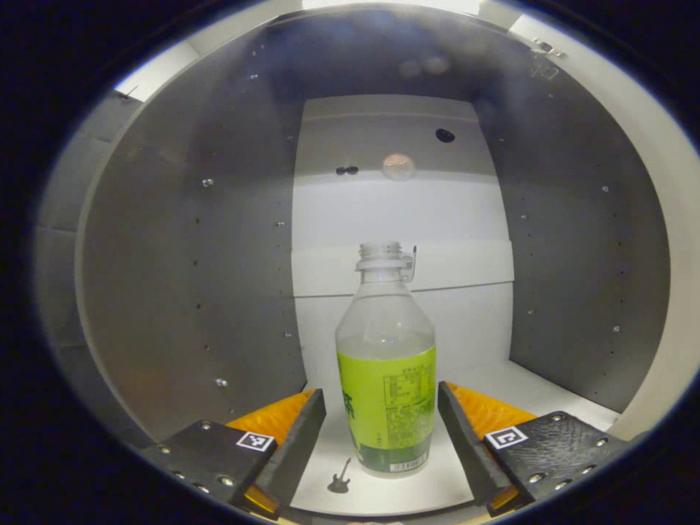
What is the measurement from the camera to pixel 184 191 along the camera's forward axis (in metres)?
0.126

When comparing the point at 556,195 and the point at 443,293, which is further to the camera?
the point at 443,293

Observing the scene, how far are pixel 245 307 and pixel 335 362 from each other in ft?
0.676

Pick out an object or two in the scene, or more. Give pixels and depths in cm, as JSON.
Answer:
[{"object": "cabinet", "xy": [186, 277], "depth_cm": 13.2}, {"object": "upright bottle", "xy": [386, 364], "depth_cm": 11.8}]

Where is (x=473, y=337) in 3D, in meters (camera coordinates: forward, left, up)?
(0.332, -0.204, -0.145)

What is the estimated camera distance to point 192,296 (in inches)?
5.36

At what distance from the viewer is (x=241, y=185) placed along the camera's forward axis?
207 mm

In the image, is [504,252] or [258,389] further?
[504,252]

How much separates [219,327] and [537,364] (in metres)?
0.420

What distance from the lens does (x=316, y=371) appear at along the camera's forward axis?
1.134ft

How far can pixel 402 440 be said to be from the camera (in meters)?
0.112

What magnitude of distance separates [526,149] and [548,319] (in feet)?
0.970

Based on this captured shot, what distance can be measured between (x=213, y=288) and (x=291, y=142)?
310 mm

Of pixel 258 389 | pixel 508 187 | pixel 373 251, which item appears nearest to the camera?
pixel 373 251

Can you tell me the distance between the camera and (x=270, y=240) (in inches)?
11.10

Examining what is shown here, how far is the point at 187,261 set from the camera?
0.134 metres

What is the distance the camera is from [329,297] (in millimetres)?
350

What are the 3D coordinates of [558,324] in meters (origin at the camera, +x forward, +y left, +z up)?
(0.210, -0.279, -0.097)
